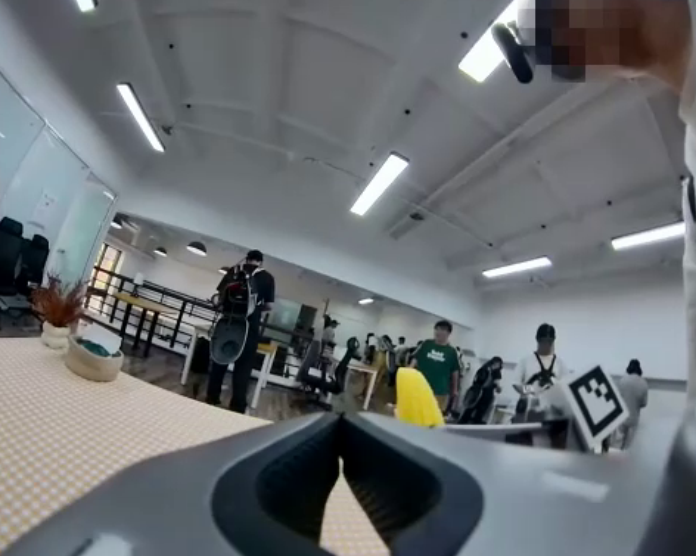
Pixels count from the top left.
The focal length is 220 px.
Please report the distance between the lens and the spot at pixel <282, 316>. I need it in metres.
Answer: 5.272 m
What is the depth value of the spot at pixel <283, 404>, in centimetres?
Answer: 244.0 cm
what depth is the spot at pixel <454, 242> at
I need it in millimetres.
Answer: 4177 mm
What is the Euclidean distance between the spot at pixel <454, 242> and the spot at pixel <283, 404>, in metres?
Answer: 4.081 m
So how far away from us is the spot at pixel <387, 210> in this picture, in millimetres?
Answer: 3938 mm
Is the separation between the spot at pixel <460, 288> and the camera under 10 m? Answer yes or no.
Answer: yes
